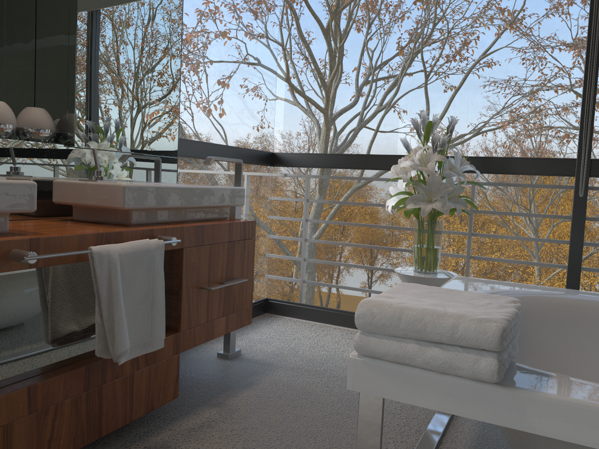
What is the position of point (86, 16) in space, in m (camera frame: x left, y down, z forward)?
(0.82, -0.78, 2.00)

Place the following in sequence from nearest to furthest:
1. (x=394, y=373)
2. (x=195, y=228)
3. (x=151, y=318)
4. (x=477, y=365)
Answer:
(x=477, y=365) < (x=394, y=373) < (x=151, y=318) < (x=195, y=228)

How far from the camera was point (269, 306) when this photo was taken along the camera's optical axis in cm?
349

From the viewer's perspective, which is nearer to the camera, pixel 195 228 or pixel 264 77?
pixel 195 228

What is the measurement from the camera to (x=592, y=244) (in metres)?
5.46

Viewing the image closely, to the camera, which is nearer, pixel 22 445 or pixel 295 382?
pixel 22 445

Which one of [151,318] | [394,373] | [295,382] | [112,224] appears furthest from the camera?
[295,382]

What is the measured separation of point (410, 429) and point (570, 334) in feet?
2.29

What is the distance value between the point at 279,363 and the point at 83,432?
112 centimetres

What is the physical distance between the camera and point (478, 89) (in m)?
4.68

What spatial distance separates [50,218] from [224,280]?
71 cm

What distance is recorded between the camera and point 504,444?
6.04 ft

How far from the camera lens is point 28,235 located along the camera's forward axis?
140 cm

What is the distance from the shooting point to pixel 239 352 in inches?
104

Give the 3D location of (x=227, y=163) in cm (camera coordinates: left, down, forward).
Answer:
(207, -160, 1499)

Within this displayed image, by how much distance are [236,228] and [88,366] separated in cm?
86

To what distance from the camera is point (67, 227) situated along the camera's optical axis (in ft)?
5.50

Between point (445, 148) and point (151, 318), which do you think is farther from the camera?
point (445, 148)

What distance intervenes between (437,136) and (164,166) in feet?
4.22

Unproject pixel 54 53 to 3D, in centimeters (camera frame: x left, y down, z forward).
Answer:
(96, -65, 202)

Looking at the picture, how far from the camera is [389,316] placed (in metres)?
1.11

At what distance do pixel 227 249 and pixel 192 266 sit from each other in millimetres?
233

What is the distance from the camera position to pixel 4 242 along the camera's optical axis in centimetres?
130
